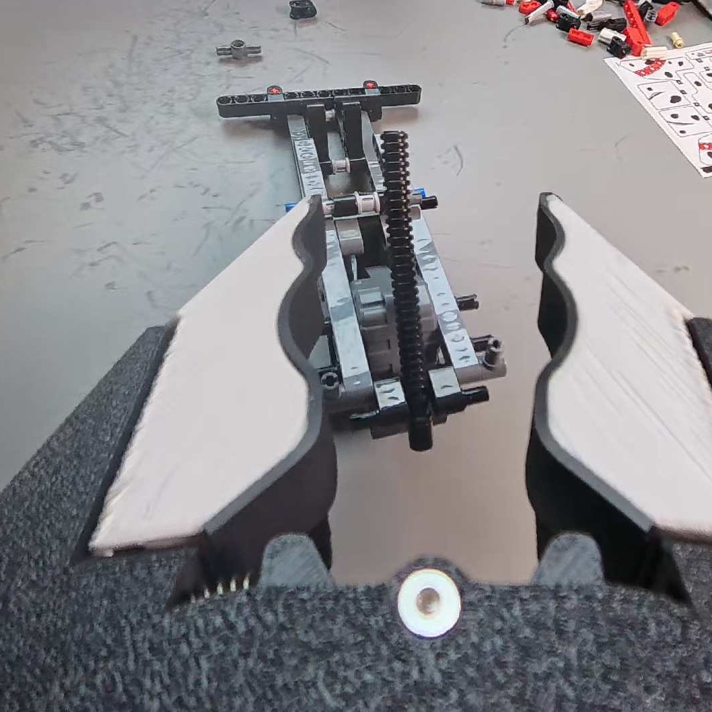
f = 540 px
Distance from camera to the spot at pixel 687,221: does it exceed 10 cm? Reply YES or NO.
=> YES
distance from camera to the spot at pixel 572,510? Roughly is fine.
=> 7 cm
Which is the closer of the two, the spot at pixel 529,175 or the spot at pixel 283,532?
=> the spot at pixel 283,532
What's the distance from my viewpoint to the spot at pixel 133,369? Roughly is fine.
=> 9 cm
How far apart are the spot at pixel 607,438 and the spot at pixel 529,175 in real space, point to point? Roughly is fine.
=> 22 cm
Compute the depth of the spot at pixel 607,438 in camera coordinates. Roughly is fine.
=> 7 cm
